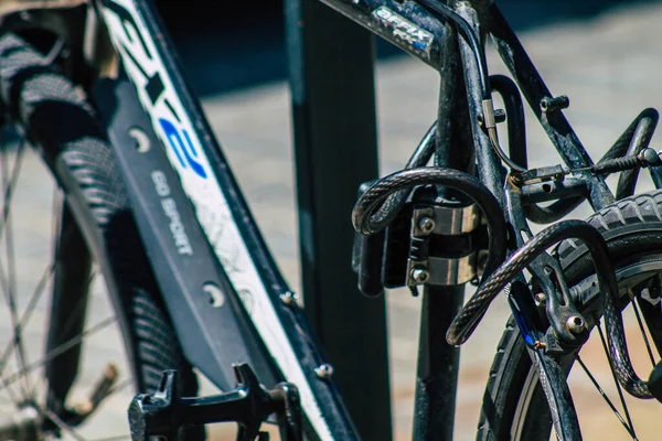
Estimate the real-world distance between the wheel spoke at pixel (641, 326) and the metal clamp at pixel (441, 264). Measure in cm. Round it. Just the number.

17

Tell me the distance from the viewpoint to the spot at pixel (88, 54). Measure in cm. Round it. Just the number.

164

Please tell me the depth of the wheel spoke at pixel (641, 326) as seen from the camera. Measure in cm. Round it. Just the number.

121

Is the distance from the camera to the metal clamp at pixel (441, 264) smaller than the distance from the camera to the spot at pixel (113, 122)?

yes

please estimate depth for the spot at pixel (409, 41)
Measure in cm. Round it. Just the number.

131

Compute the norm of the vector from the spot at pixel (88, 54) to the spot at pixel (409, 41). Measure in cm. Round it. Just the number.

45

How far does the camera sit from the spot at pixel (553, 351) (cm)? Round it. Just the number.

115

